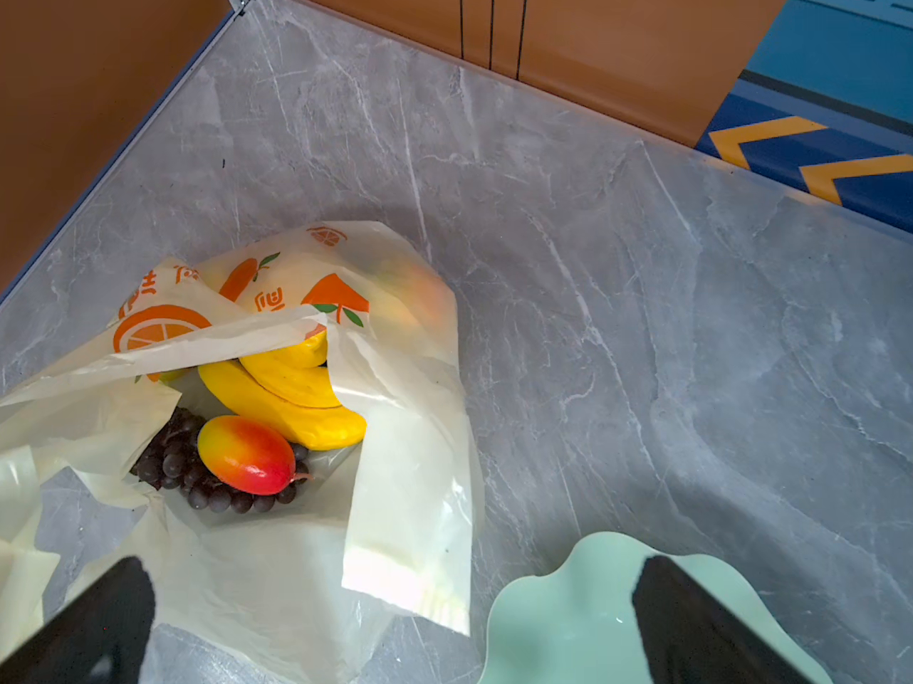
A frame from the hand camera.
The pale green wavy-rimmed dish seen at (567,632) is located 33.9 cm from the end effector's fingertips.
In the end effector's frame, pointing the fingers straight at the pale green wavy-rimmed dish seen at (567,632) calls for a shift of 12.7 cm to the right and 27.4 cm down.
